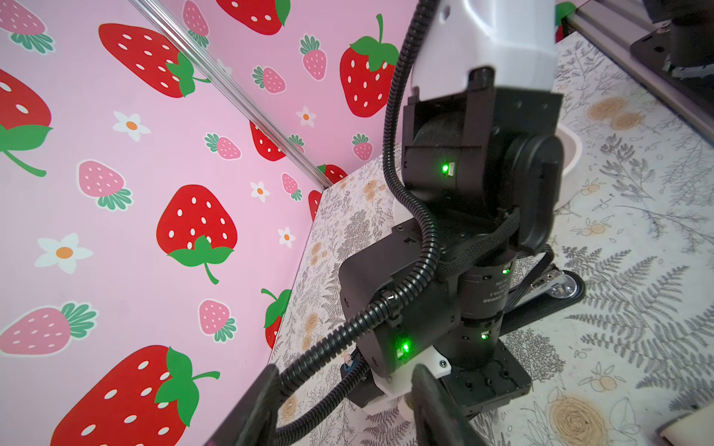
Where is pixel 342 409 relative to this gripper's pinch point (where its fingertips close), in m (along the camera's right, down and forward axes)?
(-0.005, 0.199, 0.286)

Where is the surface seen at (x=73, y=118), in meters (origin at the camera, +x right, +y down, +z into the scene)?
(-0.517, -0.206, 0.472)

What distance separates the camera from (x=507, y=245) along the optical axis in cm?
14.2

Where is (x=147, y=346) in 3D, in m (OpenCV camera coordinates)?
(-0.363, 0.193, 0.455)

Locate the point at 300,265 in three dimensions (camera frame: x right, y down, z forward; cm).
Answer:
(-13.3, 8.6, 71.6)

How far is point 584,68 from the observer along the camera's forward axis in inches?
16.51

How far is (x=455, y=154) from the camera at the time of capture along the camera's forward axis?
0.13 meters

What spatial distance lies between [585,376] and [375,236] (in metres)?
0.38

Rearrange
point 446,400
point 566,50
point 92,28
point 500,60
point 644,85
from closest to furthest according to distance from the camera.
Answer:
1. point 446,400
2. point 500,60
3. point 644,85
4. point 566,50
5. point 92,28

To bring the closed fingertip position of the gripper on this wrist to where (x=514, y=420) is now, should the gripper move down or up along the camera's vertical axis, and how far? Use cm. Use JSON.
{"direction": "down", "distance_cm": 12.2}

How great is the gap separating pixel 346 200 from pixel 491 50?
2.078 ft

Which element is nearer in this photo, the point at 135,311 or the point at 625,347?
the point at 625,347

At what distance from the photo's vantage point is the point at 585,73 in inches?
16.22

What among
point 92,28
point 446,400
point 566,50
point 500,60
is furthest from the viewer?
point 92,28

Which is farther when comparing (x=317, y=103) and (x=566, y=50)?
(x=317, y=103)

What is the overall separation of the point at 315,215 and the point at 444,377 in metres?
0.72

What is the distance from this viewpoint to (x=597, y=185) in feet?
1.02

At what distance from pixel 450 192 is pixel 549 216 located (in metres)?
0.05

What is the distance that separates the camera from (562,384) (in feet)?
0.78

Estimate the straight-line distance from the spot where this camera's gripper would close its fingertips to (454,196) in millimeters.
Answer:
106

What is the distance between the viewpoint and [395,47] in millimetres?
601

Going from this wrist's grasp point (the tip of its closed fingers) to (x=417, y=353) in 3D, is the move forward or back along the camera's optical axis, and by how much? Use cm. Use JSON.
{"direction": "forward", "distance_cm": 4.4}

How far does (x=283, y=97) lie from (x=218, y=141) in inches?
8.87

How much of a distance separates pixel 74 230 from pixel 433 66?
0.60 metres

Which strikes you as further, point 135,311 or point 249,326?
point 249,326

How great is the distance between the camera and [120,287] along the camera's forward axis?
17.78 inches

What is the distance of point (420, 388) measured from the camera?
0.264 ft
